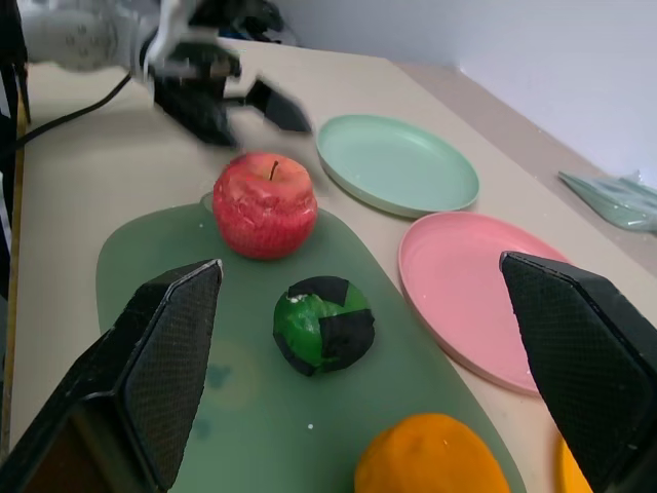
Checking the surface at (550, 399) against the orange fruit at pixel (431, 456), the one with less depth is the surface at (550, 399).
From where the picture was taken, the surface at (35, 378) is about 217 millimeters away.
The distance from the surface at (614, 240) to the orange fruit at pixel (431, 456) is 454 millimeters.
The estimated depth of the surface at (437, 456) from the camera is 185 millimeters.
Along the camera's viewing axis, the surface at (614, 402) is 63 millimeters out.
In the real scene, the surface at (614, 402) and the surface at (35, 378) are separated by 257 millimeters, point to point.
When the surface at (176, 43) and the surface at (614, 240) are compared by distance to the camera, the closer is the surface at (176, 43).
